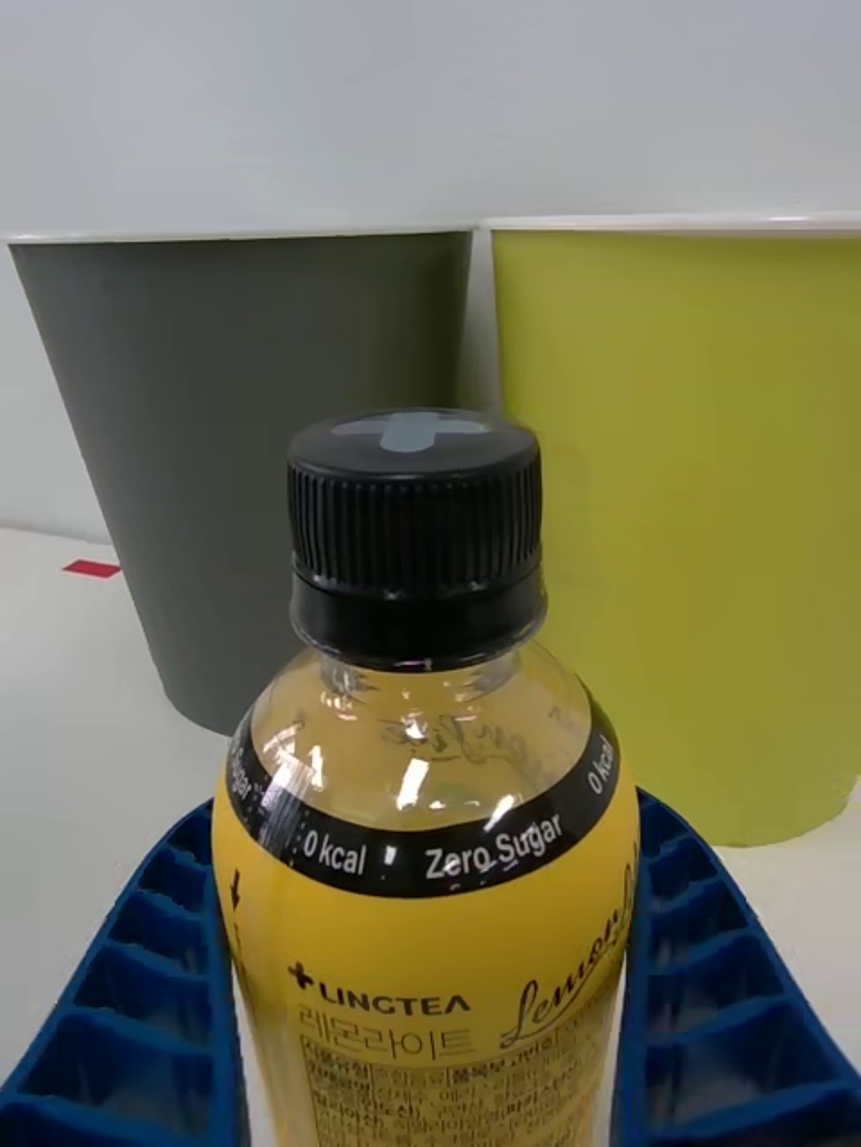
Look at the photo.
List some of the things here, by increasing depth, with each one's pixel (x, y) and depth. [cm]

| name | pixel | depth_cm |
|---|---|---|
| yellow-green bin | [689, 388] | 19.5 |
| dark gray bin | [187, 373] | 25.0 |
| red tape piece | [79, 567] | 53.5 |

